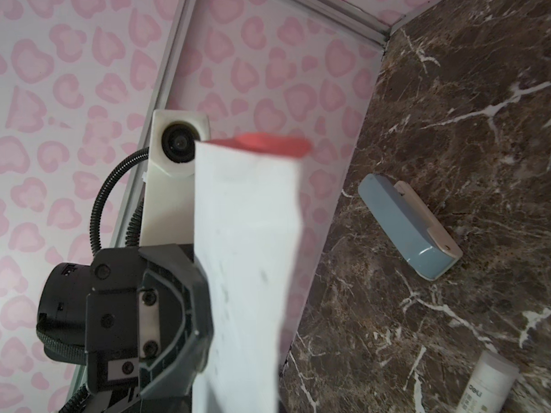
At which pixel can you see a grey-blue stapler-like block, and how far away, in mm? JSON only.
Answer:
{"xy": [409, 225], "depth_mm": 381}

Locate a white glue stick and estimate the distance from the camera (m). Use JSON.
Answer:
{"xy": [477, 400], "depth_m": 0.292}

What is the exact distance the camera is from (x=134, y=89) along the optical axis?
56.3cm

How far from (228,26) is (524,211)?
1.809 feet

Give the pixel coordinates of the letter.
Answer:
(244,273)

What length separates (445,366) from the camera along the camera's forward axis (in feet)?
1.15

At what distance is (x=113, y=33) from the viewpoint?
21.41 inches

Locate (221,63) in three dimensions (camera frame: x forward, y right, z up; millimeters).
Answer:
(617, -114, 271)

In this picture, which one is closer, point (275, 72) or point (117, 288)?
point (117, 288)

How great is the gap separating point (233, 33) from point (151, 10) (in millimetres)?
162

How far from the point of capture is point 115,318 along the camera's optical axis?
5.53 inches

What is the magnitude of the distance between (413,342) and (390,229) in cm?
12.8

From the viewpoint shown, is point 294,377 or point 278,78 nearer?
point 294,377

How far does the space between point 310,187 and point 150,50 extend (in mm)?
424

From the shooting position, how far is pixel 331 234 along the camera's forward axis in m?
0.62

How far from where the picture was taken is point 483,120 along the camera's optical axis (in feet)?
1.33

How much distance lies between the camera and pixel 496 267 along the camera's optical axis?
0.34 m

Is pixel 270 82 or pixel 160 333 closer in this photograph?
pixel 160 333

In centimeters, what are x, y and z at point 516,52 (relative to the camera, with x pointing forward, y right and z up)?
(39.8, 26.3, 16.2)

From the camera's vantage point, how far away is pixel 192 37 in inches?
23.31
